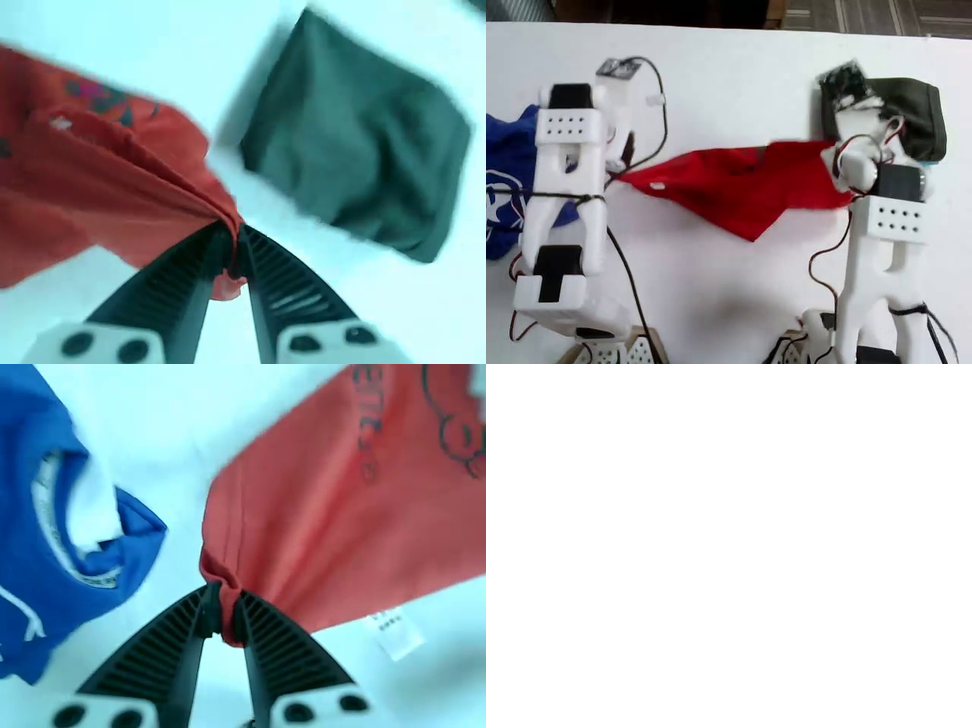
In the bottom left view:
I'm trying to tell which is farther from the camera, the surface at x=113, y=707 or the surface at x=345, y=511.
the surface at x=345, y=511
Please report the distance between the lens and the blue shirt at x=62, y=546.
18.5 cm
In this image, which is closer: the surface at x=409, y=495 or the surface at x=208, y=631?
the surface at x=208, y=631
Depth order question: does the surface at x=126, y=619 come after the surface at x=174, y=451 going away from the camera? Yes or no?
yes
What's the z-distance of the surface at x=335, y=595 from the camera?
19.9 cm
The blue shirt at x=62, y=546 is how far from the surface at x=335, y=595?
15.4 cm
